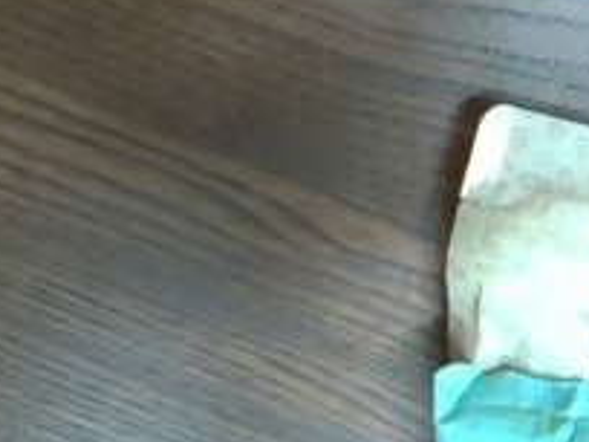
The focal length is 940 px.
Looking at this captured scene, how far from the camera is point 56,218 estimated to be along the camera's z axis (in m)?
0.287

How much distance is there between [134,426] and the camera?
30.4 cm

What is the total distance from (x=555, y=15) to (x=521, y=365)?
0.318ft

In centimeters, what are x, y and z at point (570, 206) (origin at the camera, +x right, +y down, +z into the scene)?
(7.3, -0.4, 24.8)

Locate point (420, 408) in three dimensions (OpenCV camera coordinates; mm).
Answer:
(39, 57, 295)

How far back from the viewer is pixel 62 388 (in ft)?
0.992

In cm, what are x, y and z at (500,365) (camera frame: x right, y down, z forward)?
(5.6, 3.9, 26.0)

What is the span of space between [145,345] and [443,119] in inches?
4.50

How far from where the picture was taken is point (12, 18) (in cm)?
27.1

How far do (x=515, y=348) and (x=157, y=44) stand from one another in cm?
13.1

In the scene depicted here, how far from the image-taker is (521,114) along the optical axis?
25.2 centimetres

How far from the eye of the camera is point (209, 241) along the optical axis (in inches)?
11.22

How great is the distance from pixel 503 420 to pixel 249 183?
0.317 ft

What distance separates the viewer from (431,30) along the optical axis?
0.862 feet

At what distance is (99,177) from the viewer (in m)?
0.282

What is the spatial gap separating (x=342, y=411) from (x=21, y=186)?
120mm

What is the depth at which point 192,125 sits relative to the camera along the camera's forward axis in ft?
0.904
